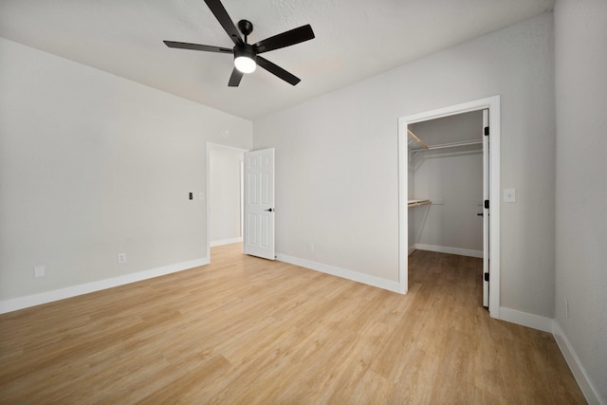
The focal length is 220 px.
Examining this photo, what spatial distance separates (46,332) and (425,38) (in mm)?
4537

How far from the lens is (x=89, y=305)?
8.00ft

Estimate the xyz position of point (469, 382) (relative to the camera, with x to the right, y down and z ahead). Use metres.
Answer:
(1.07, 1.16, 1.41)

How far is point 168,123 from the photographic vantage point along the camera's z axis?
3.48 m

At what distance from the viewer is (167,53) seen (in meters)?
2.46

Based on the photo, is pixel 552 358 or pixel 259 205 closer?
pixel 552 358

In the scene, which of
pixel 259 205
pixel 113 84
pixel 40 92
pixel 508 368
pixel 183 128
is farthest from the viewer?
pixel 259 205

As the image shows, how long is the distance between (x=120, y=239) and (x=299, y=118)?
3.27m

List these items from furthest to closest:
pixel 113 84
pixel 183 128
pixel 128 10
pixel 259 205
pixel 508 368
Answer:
pixel 259 205
pixel 183 128
pixel 113 84
pixel 128 10
pixel 508 368

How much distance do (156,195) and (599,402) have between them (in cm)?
455

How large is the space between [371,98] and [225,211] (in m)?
4.47

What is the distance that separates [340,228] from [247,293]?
5.25ft

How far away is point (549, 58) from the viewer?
190 cm

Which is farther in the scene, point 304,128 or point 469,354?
point 304,128

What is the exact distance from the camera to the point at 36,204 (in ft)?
8.04

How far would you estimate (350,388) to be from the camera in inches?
54.2

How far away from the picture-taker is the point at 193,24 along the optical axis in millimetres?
2045

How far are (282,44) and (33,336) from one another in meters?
3.30

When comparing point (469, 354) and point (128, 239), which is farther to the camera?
point (128, 239)

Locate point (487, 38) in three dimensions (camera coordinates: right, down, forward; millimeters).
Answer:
(1824, -1623, 2166)

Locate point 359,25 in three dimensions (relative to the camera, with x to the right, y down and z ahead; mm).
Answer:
(530, -1665, 2057)

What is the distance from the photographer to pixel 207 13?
6.31 ft

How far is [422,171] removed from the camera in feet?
16.2
